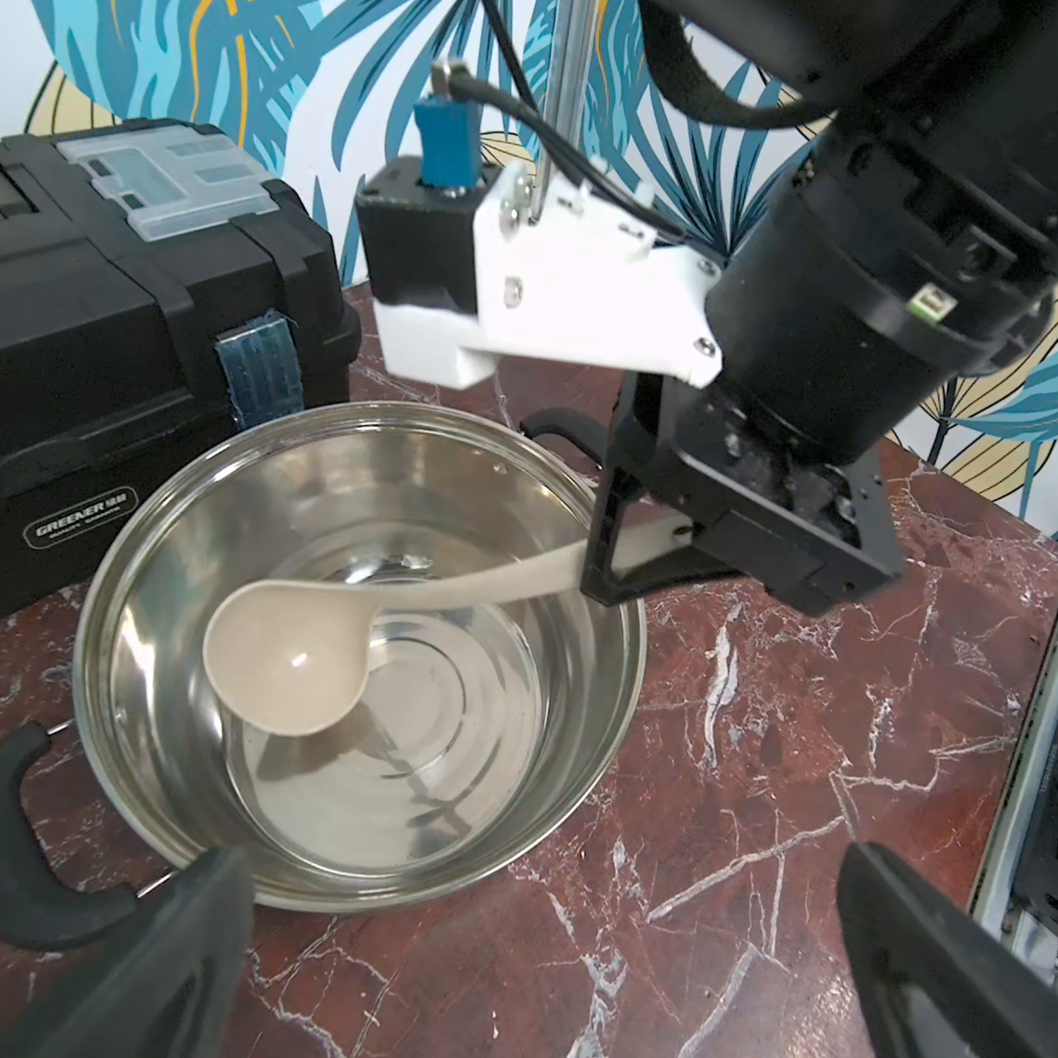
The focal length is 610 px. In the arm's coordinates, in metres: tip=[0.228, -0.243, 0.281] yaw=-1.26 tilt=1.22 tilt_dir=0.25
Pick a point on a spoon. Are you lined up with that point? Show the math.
Spoon: pixel (284, 639)
Going straight down, the gripper lands at: (447, 1040)
Gap right in the picture ≈ -0.109 m
Gap up in the picture ≈ 0.157 m
Picture right, in the arm's axes = (cos(yaw), sin(yaw)) = (cos(-1.26), sin(-1.26)) = (0.306, -0.952)
Picture up, in the arm's axes = (-sin(yaw), cos(yaw)) = (0.952, 0.306)
Move = gap right * picture right + gap up * picture up = -0.109 * (0.306, -0.952) + 0.157 * (0.952, 0.306) = (0.116, 0.152) m
Goal = tip + move = (0.228, -0.243) + (0.116, 0.152) = (0.344, -0.091) m
Length of the move = sqrt(0.116^2 + 0.152^2) = 0.191 m
Lined up (within 0.02 m)? 0.191 >= 0.02, so no
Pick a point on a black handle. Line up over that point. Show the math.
Black handle: pixel (28, 909)
Going straight down, the gripper lands at: (447, 1040)
Gap right in the picture ≈ -0.144 m
Gap up in the picture ≈ 0.020 m
Picture right, in the arm's axes = (cos(yaw), sin(yaw)) = (cos(-1.26), sin(-1.26)) = (0.306, -0.952)
Picture up, in the arm's axes = (-sin(yaw), cos(yaw)) = (0.952, 0.306)
Move = gap right * picture right + gap up * picture up = -0.144 * (0.306, -0.952) + 0.020 * (0.952, 0.306) = (-0.025, 0.143) m
Goal = tip + move = (0.228, -0.243) + (-0.025, 0.143) = (0.203, -0.100) m
Length of the move = sqrt((-0.025)^2 + 0.143^2) = 0.145 m
Lined up to begin with (within 0.02 m)? 0.145 >= 0.02, so no
